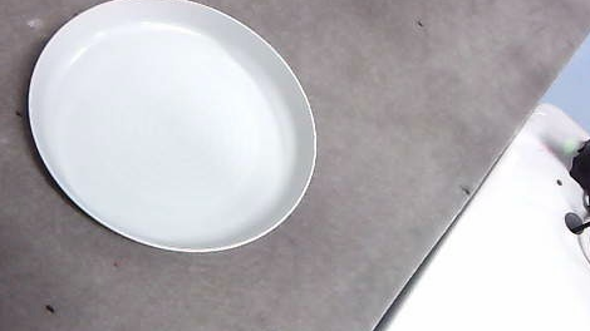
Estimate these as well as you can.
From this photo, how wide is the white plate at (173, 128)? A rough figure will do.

Looks like 19 cm.

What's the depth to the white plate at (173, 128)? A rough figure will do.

38 cm from the camera.

